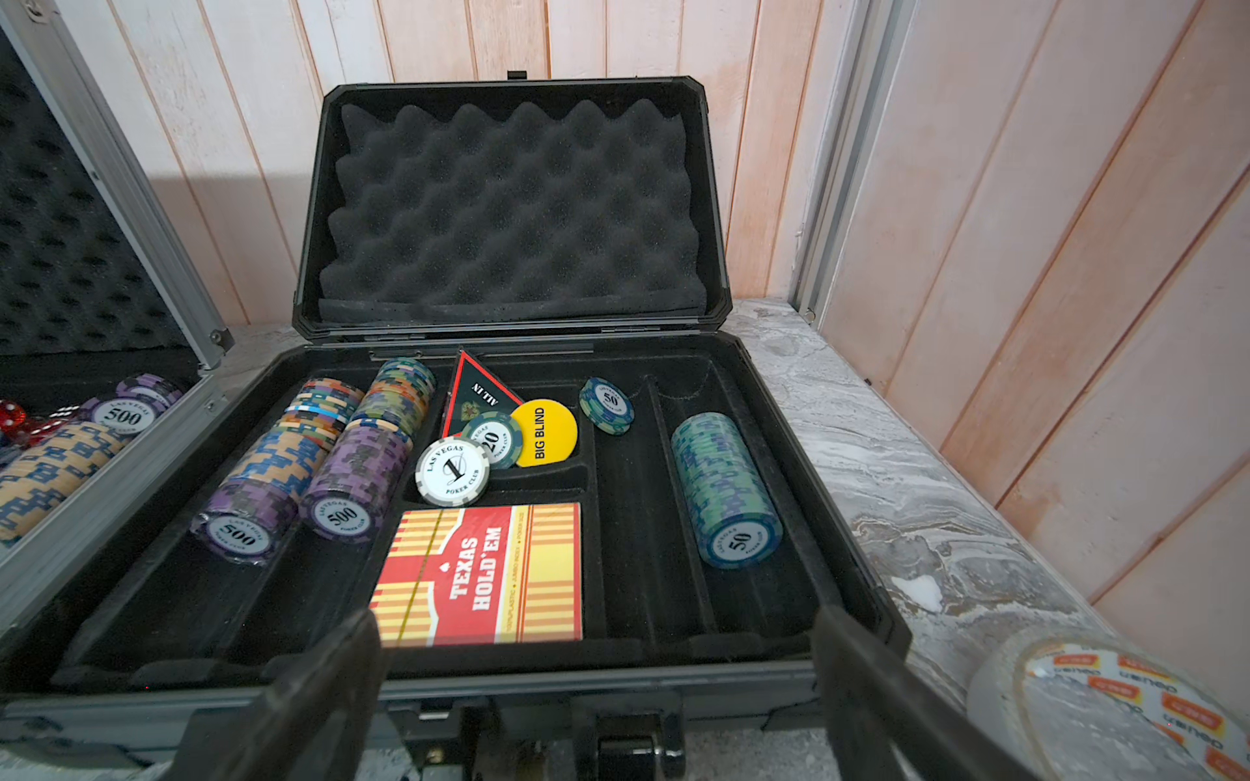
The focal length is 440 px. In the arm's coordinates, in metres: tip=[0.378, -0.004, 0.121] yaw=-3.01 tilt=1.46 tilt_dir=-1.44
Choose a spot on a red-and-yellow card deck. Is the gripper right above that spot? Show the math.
Red-and-yellow card deck: at (487, 575)
Where the gripper would land: (609, 775)
Error right in the image ≈ -0.056 m
Error up in the image ≈ 0.073 m
Image right, in the arm's axes = (cos(yaw), sin(yaw)) = (cos(-3.01), sin(-3.01)) = (-0.991, -0.131)
Image up, in the arm's axes = (-sin(yaw), cos(yaw)) = (0.131, -0.991)
Move = error right × image right + error up × image up = -0.056 × (-0.991, -0.131) + 0.073 × (0.131, -0.991) = (0.065, -0.065) m
New position = tip + move = (0.378, -0.004) + (0.065, -0.065) = (0.443, -0.069) m
Length of the move = √(0.065² + (-0.065)²) = 0.092 m
Lined up (within 0.02 m)? 0.092 ≥ 0.02, so no
